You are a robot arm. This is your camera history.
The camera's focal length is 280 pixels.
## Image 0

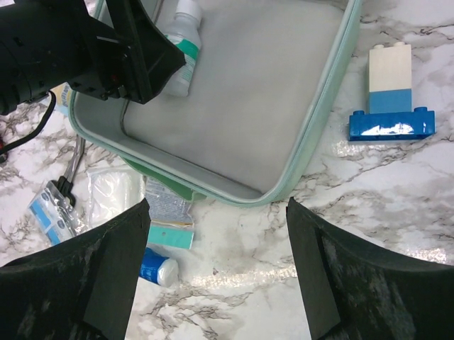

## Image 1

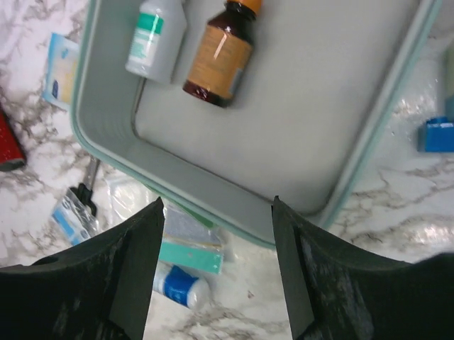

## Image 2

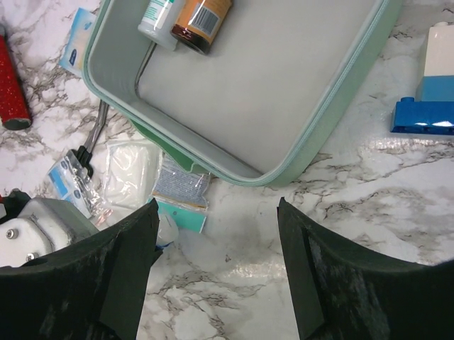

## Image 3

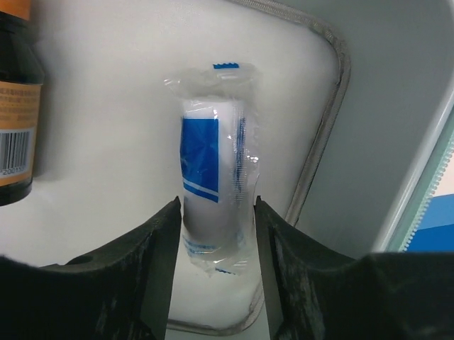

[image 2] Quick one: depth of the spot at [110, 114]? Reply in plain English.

393 mm.

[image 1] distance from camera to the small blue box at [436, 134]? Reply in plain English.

About 181 mm from the camera.

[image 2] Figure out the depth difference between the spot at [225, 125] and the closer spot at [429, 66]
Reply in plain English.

My estimate is 102 mm.

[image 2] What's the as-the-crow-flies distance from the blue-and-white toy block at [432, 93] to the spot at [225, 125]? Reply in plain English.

About 188 mm apart.

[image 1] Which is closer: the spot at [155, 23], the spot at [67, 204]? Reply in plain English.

The spot at [155, 23], I think.

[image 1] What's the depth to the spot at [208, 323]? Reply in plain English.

Roughly 315 mm from the viewpoint.

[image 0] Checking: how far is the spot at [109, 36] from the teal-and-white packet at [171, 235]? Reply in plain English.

roughly 216 mm

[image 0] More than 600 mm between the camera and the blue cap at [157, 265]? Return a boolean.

false

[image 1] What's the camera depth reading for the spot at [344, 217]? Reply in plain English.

Roughly 241 mm.

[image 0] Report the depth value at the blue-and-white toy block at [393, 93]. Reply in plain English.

That's 233 mm.

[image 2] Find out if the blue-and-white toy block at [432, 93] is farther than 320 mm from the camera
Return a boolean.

false

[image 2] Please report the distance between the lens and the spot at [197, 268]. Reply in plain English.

About 322 mm from the camera.

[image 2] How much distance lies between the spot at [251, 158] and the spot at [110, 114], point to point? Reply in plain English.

Best guess: 224 mm.

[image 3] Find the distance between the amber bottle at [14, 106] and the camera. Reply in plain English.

About 119 mm from the camera.

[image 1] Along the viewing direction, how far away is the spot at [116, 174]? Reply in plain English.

It's roughly 360 mm from the lens.

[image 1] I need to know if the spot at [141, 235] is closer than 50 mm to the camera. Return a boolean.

false

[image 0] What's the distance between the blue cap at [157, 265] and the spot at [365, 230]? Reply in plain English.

I'd say 226 mm.

